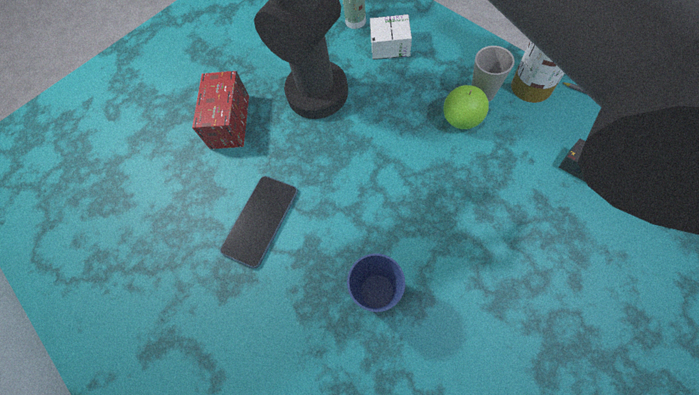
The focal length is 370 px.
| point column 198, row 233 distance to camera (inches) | 26 |
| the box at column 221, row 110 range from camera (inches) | 26 |
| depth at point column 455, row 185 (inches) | 26 |
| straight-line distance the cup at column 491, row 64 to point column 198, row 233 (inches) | 24 |
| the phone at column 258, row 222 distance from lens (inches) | 25 |
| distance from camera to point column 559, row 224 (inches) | 24 |
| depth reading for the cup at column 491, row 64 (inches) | 27 |
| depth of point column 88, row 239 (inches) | 26 |
